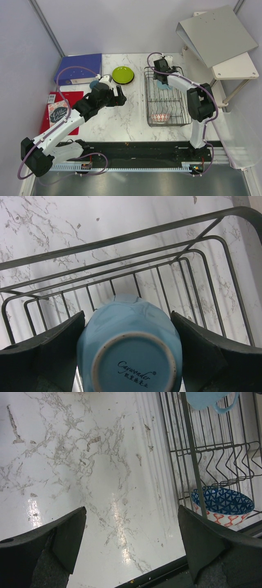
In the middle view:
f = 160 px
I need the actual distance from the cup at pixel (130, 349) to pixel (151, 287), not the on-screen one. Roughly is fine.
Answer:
6in.
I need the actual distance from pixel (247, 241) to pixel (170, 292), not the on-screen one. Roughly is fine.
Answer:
5in.
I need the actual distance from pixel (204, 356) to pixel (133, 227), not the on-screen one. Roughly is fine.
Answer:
7in.
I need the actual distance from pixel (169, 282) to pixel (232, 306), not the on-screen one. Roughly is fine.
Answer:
4in.
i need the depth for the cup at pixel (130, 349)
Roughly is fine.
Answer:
3in.
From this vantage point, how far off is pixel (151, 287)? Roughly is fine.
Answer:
9in.
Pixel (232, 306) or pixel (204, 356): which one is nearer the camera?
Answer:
Pixel (204, 356).
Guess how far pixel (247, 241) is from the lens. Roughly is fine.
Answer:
9in.
